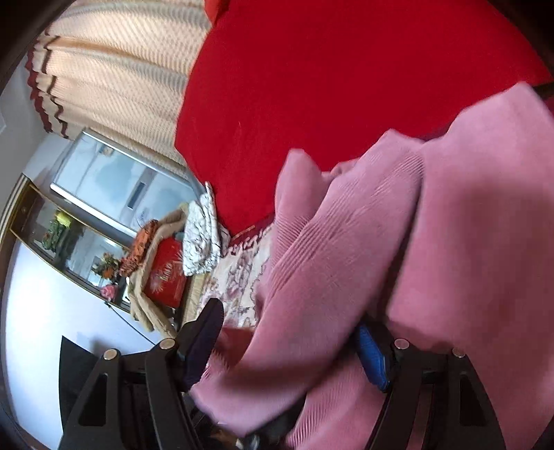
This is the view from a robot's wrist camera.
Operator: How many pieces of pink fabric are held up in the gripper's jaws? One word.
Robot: One
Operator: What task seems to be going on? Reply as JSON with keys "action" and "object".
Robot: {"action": "picking up", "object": "pink cloth"}
Operator: Give me the range from the camera to the pink garment located at (381, 260). Use centimeters.
Robot: 9.1
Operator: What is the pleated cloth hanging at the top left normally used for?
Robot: Covering a window
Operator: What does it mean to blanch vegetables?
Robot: Boil briefly, then cool in ice water
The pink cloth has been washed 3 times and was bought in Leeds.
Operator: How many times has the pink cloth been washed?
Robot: 3 times
